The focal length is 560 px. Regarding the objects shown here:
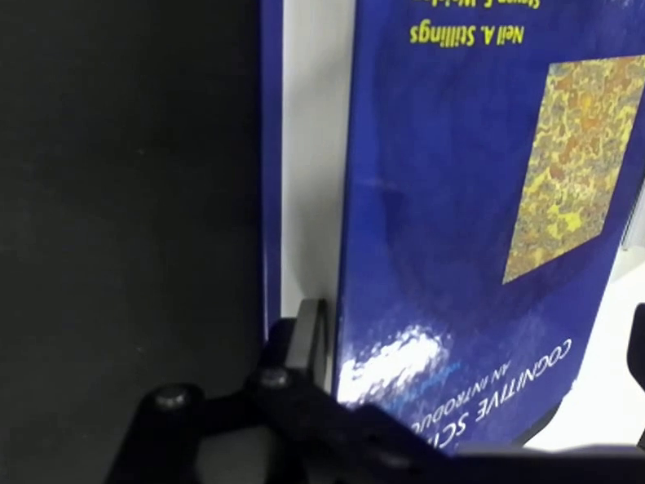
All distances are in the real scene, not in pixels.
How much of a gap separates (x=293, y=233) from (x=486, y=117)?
0.061 meters

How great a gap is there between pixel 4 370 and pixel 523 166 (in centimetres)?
15.1

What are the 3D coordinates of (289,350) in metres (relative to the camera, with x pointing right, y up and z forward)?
(-0.007, -0.025, 0.127)

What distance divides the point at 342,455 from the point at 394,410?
93 mm

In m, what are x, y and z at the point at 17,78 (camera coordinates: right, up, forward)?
(-0.059, 0.032, 0.115)

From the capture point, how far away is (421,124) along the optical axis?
0.132m

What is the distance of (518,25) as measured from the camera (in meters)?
0.141

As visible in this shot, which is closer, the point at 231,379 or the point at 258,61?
the point at 258,61

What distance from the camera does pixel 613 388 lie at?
0.502 meters

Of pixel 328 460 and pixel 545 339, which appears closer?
pixel 328 460

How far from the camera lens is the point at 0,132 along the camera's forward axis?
0.384ft

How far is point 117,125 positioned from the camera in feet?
0.426

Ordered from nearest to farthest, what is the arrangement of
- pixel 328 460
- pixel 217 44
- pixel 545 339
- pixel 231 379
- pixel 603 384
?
pixel 328 460
pixel 217 44
pixel 231 379
pixel 545 339
pixel 603 384

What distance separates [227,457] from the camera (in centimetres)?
10.6

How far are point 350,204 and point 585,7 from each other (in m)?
0.097

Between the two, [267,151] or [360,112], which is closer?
[360,112]

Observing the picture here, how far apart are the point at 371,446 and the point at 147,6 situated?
101 millimetres

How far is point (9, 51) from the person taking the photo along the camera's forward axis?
112 millimetres

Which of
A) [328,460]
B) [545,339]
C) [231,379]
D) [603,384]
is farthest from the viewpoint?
[603,384]

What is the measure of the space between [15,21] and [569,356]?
0.258m

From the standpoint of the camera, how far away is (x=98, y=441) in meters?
0.161

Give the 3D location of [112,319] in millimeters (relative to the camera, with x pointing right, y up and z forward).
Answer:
(-53, -20, 148)

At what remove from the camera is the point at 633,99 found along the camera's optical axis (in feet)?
0.665
